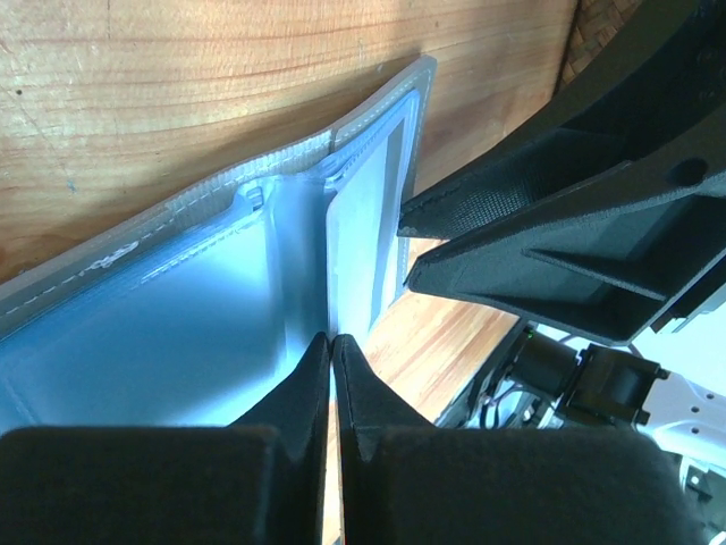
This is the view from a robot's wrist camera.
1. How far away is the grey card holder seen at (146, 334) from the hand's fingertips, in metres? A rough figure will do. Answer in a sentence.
Right now, the grey card holder is 0.06m from the gripper tips.
